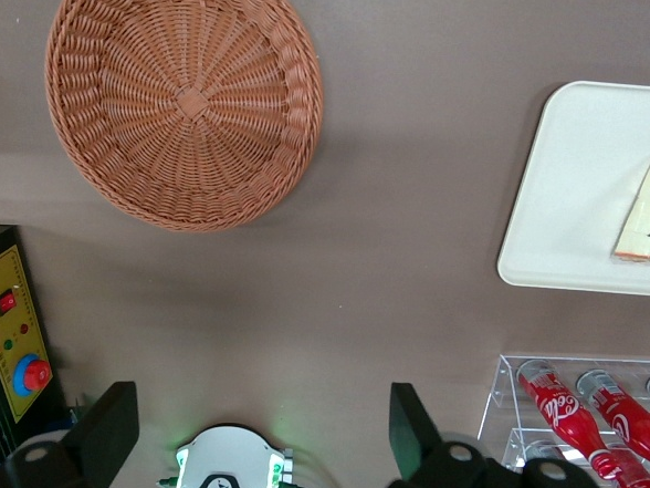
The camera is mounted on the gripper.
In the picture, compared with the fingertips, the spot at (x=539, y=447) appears lower.
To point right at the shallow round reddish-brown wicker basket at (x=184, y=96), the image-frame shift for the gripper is up.
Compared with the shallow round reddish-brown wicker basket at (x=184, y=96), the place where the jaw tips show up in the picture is lower.
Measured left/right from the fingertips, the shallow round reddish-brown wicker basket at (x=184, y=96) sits 12 cm left.
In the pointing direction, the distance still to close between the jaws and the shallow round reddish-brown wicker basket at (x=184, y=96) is 36 cm.
